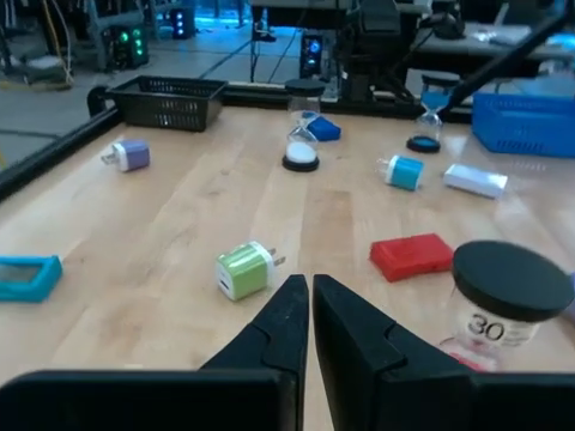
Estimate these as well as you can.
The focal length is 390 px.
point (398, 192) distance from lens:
0.435 m
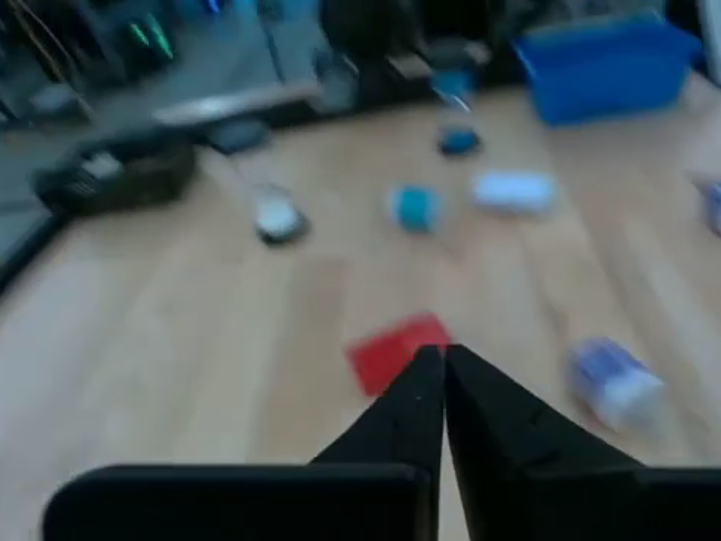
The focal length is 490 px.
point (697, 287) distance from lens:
0.289 m
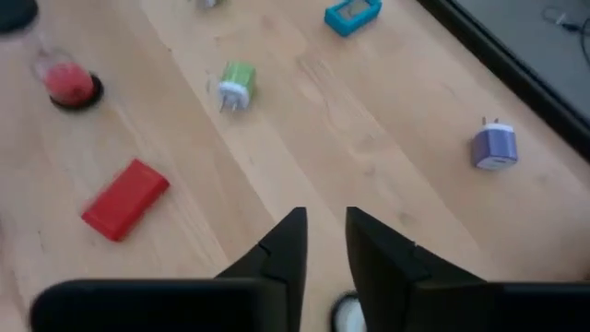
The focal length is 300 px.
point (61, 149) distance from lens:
0.266 m
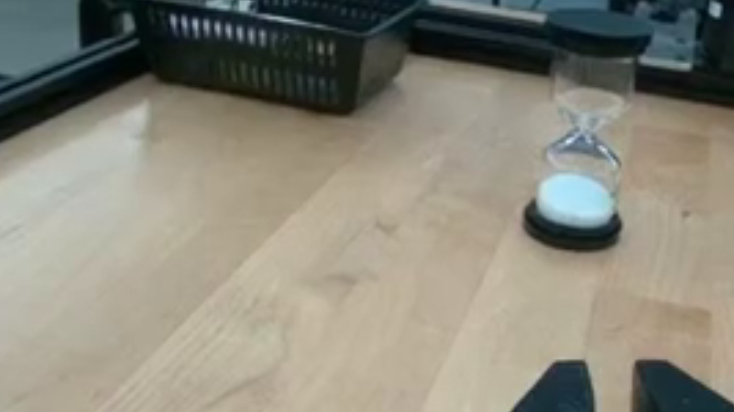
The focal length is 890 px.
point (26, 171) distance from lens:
0.442 m
